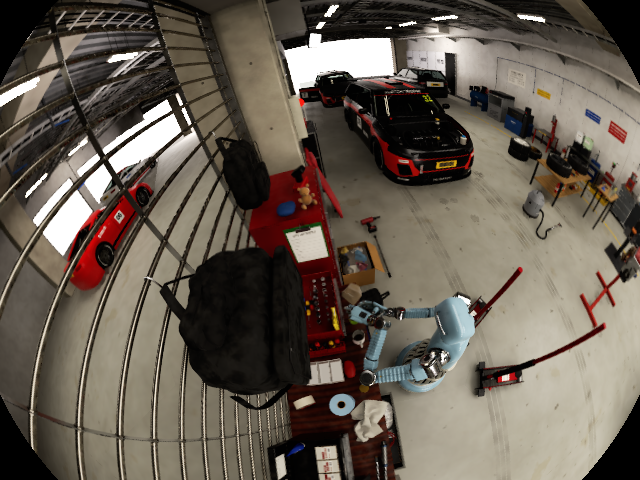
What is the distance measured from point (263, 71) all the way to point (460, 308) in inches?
75.77

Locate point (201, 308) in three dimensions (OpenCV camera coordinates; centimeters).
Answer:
(-27.9, 16.1, 43.4)

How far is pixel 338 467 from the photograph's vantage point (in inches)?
23.21

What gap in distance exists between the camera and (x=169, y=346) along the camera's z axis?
7.037 feet

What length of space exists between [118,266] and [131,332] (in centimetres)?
16.5

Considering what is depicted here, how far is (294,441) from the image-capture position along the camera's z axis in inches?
27.85

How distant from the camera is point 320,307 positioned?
129.9 cm

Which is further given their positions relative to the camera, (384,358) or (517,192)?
(517,192)

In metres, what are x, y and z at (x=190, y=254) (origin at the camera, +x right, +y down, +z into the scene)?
(-2.270, 0.254, 3.280)

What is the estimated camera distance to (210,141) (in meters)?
1.592

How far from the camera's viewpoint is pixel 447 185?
320.2 cm

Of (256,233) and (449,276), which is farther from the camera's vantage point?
(449,276)

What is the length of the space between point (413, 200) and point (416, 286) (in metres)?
1.514

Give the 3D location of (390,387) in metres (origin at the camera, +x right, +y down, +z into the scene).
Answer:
(0.638, 1.334, 1.546)

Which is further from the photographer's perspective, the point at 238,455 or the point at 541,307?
the point at 541,307

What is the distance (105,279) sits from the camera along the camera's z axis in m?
3.430

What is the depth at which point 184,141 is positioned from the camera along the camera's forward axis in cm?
1111.6

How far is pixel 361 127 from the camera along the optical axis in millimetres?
4250

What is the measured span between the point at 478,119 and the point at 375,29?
6.688m

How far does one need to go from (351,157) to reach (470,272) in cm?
331.8

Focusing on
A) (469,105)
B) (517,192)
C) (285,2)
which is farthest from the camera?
(469,105)

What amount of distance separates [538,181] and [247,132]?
511.0cm

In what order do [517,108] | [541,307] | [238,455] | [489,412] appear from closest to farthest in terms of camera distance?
1. [238,455]
2. [489,412]
3. [541,307]
4. [517,108]
